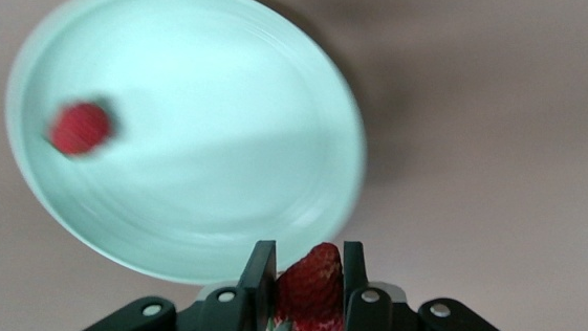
Q: Suppose the strawberry at (x=82, y=125) gets bumped leftward in the photo. Does that move it toward the centre?
A: No.
Q: If you stood in front of the camera looking at it, would the strawberry at (x=82, y=125) be on your left?
A: No.
